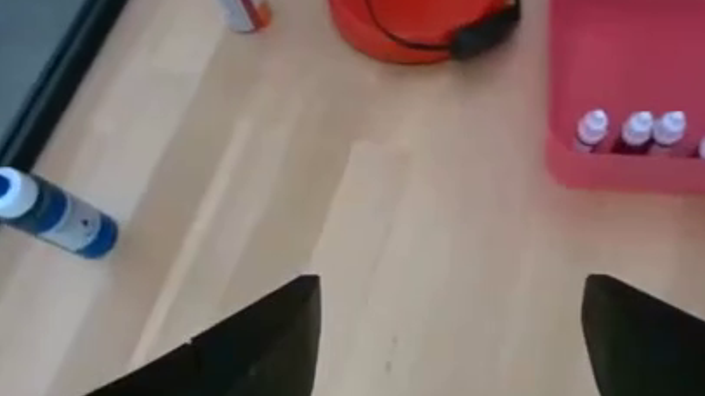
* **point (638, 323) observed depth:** 3.2 inches
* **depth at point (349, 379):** 14.2 inches
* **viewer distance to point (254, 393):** 2.9 inches
